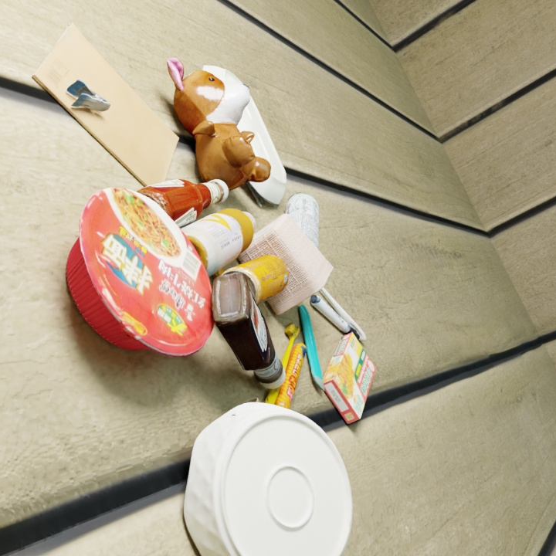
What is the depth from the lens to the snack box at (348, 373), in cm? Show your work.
Edges: (352, 333), (347, 423)
Actual size parallel to the image plane ~ 14.3 cm
Apparent size = sqrt((352 - 347)**2 + (423 - 333)**2) = 90 px
Focal length ~ 710 px
Distance from the camera = focal length * actual size / apparent size = 710 * 14.3 / 90 = 112.8 cm
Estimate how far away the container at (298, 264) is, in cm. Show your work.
Edges: (261, 228), (308, 298)
Actual size parallel to the image plane ~ 12.3 cm
Apparent size = sqrt((308 - 261)**2 + (298 - 228)**2) = 84 px
Distance from the camera = focal length * actual size / apparent size = 710 * 12.3 / 84 = 104.0 cm
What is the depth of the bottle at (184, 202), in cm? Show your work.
Edges: (138, 190), (229, 192)
Actual size parallel to the image plane ~ 11.7 cm
Apparent size = sqrt((229 - 138)**2 + (192 - 190)**2) = 91 px
Distance from the camera = focal length * actual size / apparent size = 710 * 11.7 / 91 = 91.3 cm
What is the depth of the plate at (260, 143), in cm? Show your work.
Edges: (223, 68), (278, 205)
Actual size parallel to the image plane ~ 25.0 cm
Apparent size = sqrt((278 - 223)**2 + (205 - 68)**2) = 148 px
Distance from the camera = focal length * actual size / apparent size = 710 * 25.0 / 148 = 119.9 cm
